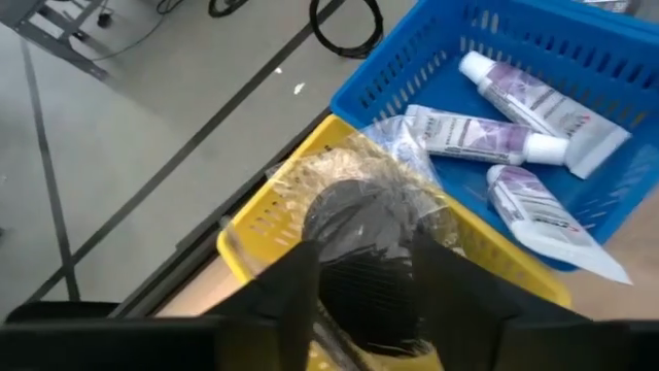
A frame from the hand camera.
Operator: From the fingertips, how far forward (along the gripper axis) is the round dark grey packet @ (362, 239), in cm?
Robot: 1.5 cm.
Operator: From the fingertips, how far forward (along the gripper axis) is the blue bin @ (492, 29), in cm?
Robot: 12.7 cm.
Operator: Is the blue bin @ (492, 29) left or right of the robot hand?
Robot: Right.
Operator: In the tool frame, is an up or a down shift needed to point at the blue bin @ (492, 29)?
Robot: Up.
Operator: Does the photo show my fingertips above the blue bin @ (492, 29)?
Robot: No.
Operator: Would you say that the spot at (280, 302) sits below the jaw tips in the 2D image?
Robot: Yes.
